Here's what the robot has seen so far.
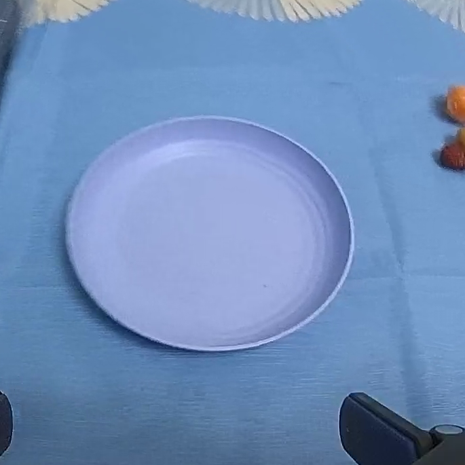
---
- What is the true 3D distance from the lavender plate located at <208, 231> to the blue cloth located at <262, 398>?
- Straight-line distance, the lavender plate located at <208, 231> to the blue cloth located at <262, 398>: 5.0 inches.
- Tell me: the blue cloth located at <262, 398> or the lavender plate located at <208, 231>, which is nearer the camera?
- Of the blue cloth located at <262, 398> and the lavender plate located at <208, 231>, the lower depth value goes to the blue cloth.
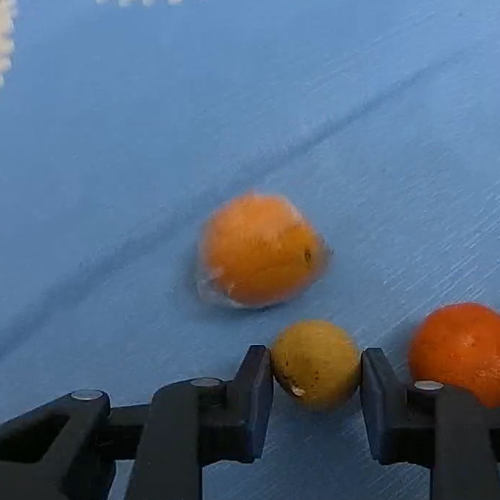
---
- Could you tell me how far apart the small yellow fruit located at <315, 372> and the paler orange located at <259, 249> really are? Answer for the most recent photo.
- The vector from the small yellow fruit located at <315, 372> to the paler orange located at <259, 249> has a length of 1.9 inches.
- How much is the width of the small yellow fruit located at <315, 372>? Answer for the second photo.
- The width of the small yellow fruit located at <315, 372> is 1.0 inches.
